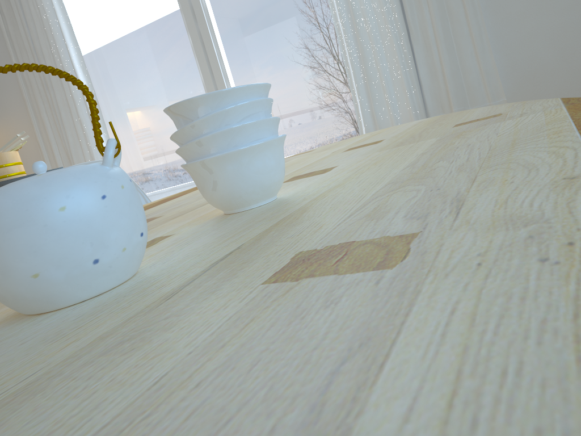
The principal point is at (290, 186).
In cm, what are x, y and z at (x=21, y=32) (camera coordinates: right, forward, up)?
(-205, 382, 117)

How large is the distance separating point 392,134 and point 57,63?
324 centimetres

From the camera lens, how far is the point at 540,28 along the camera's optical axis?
95.1 inches

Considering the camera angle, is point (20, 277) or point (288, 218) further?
point (288, 218)

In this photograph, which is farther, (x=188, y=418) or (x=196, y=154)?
(x=196, y=154)

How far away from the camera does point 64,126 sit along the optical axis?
3783mm

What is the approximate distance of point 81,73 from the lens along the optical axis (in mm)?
3691

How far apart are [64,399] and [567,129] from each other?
22.0 inches

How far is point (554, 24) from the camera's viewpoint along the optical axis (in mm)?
2389

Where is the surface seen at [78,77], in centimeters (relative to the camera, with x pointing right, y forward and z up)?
(-155, 367, 80)

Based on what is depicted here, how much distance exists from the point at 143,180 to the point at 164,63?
0.92 metres

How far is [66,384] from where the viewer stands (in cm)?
25

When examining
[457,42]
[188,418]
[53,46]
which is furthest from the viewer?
[53,46]

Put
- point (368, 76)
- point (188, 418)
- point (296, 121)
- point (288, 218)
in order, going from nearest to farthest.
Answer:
point (188, 418), point (288, 218), point (368, 76), point (296, 121)

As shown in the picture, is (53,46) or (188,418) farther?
(53,46)

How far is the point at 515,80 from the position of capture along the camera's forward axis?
2.52 meters

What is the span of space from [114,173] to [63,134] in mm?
3753

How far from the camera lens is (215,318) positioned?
0.92 ft

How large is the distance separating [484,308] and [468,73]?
100.0 inches

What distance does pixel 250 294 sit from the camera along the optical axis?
12.0 inches

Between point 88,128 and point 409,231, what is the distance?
3783 mm

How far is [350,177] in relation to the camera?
2.26 ft

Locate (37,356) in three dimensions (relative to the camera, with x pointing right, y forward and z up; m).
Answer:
(-0.15, 0.31, -0.10)
